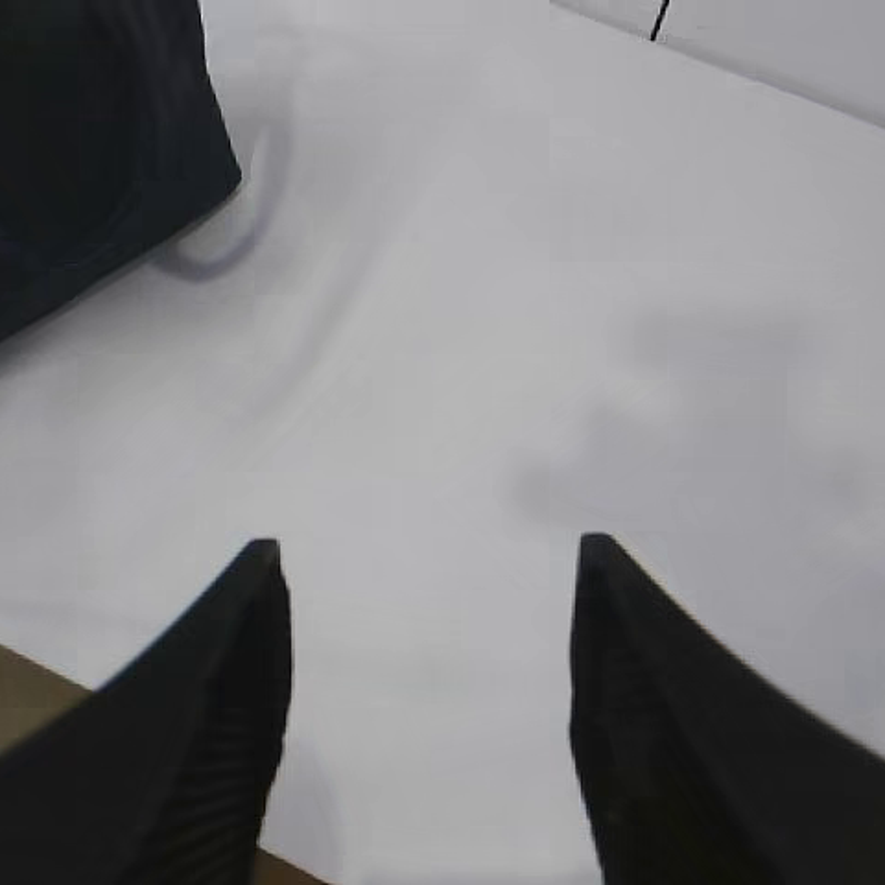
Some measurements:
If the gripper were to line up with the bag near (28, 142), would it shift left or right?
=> left
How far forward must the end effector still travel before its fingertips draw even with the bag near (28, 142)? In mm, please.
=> 341
